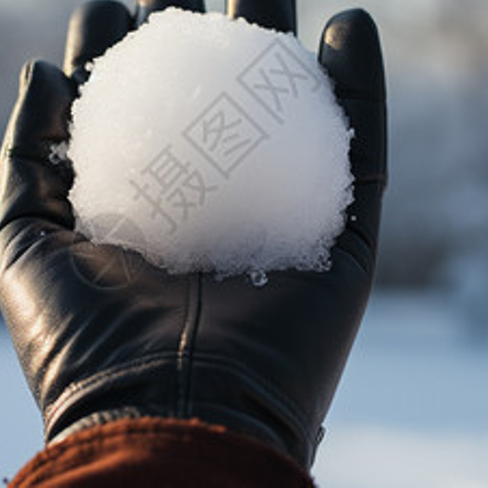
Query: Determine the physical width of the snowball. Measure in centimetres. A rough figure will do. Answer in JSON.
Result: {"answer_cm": 9}
